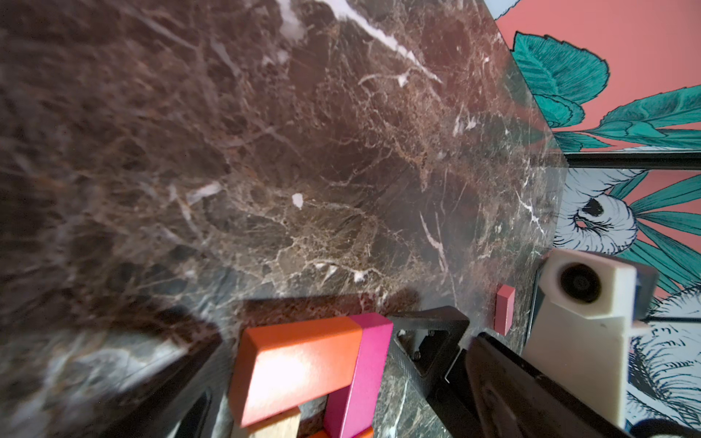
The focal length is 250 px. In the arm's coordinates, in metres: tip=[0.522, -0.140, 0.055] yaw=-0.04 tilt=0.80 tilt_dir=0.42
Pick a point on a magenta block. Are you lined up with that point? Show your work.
Magenta block: pixel (360, 376)
Spot straight below the gripper: (307, 322)
Gap right in the image ≈ 0.031 m
Gap up in the image ≈ -0.040 m
Image right, in the arm's axes = (cos(yaw), sin(yaw)) = (cos(-0.04), sin(-0.04)) = (0.999, -0.040)
Image up, in the arm's axes = (-sin(yaw), cos(yaw)) = (0.040, 0.999)
Move = gap right × image right + gap up × image up = 0.031 × (0.999, -0.040) + (-0.040) × (0.040, 0.999) = (0.029, -0.041) m
New position = tip + move = (0.522, -0.140) + (0.029, -0.041) = (0.551, -0.181) m
Distance to move = √(0.029² + (-0.041)²) = 0.050 m
Lined up (within 0.02 m)? 0.050 ≥ 0.02, so no
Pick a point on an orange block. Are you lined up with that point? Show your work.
Orange block: pixel (299, 368)
Spot straight below the gripper: (307, 322)
Gap right in the image ≈ -0.007 m
Gap up in the image ≈ -0.014 m
Image right, in the arm's axes = (cos(yaw), sin(yaw)) = (cos(-0.04), sin(-0.04)) = (0.999, -0.040)
Image up, in the arm's axes = (-sin(yaw), cos(yaw)) = (0.040, 0.999)
Move = gap right × image right + gap up × image up = -0.007 × (0.999, -0.040) + (-0.014) × (0.040, 0.999) = (-0.008, -0.014) m
New position = tip + move = (0.522, -0.140) + (-0.008, -0.014) = (0.514, -0.154) m
Distance to move = √((-0.008)² + (-0.014)²) = 0.016 m
Lined up (within 0.02 m)? 0.016 < 0.02, so yes
